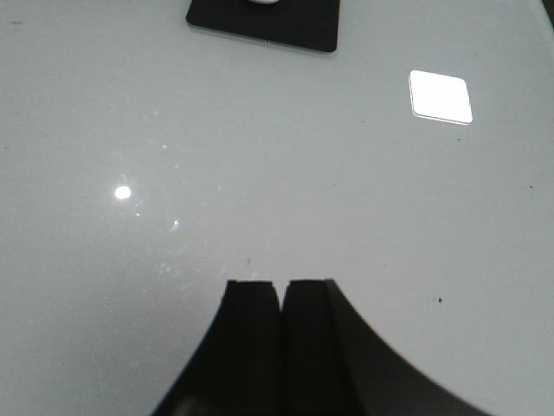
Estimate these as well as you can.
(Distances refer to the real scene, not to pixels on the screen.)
[request] Quick check: how far is pixel column 454, row 402 from pixel column 354, row 304? No need to be exact. Don't use digits.
[reply] twenty-six centimetres
[request] How far away does pixel column 220, row 217 sit from the point where this was shot? No need to be exact. Don't use digits.
[reply] thirty-four centimetres
[request] Which of pixel column 167, row 81 or pixel column 348, row 224 is the shorter distance from the camera?
[reply] pixel column 348, row 224
[request] What's the range from the camera to pixel column 328, row 136? No need to be exact. Don't use digits.
[reply] forty centimetres
[request] Estimate how far from the lens pixel column 354, row 304 is. No need to be exact. Don't use digits.
[reply] thirty-two centimetres
[request] At what distance from the camera does pixel column 311, row 178 appear? No need to be exact. Don't use digits.
[reply] thirty-seven centimetres
[request] Calculate the distance from pixel column 348, row 224 to pixel column 311, row 178. No need to be exact. Don't use digits.
[reply] five centimetres
